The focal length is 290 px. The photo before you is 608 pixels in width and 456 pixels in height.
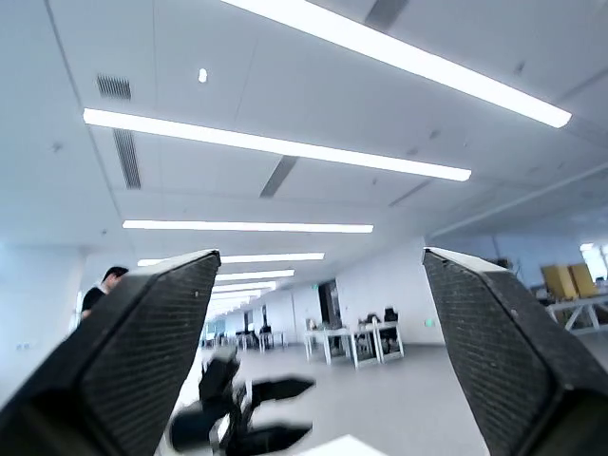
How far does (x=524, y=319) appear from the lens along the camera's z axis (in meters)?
0.056

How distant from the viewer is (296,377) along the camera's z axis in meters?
0.363

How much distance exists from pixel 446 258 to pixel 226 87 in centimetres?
231.1

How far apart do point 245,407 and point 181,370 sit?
0.932 feet

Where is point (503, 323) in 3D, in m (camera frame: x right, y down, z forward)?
(0.038, 0.016, 0.058)

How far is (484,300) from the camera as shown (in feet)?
0.214

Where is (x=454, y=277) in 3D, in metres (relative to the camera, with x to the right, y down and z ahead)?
(0.039, 0.010, 0.080)

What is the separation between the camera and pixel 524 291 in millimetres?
63

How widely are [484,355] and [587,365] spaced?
0.064 ft

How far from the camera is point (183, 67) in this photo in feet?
6.053

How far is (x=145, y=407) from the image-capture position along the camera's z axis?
64 millimetres

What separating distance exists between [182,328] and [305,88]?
92.84 inches

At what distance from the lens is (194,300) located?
0.086 meters

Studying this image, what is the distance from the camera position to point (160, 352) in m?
0.070

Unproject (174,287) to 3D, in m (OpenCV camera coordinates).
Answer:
(-0.036, 0.012, 0.075)

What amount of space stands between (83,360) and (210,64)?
2223mm

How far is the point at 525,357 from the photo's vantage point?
0.052m

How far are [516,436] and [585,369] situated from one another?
0.018 meters
